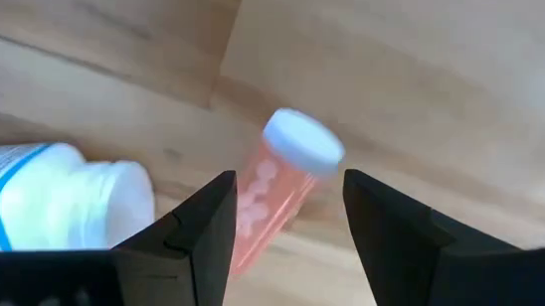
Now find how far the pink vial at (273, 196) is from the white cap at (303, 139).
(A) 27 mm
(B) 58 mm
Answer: A
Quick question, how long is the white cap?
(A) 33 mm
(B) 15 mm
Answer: A
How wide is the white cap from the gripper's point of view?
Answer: 19 mm
